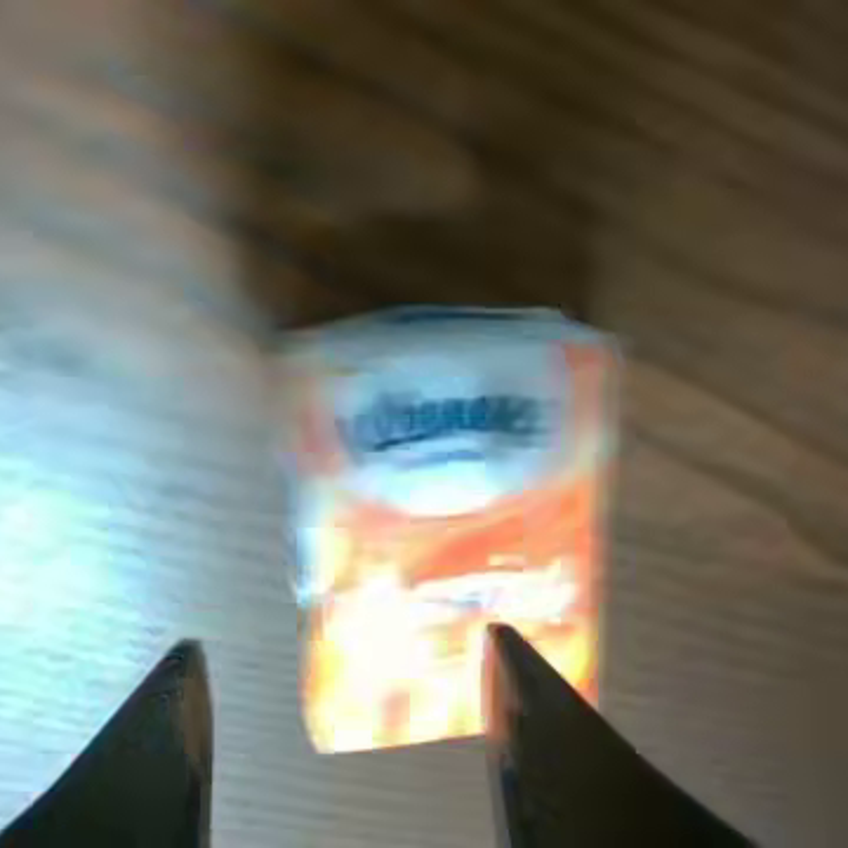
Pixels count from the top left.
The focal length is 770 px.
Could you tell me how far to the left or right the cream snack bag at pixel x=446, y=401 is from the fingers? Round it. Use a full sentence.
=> The TCP must translate sideways to align with the cream snack bag at pixel x=446, y=401, by 2 centimeters to the right.
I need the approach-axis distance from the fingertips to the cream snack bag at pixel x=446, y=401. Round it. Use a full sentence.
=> Looking down the gripper's axis, the fingertips are behind the cream snack bag at pixel x=446, y=401 by 3 centimeters.
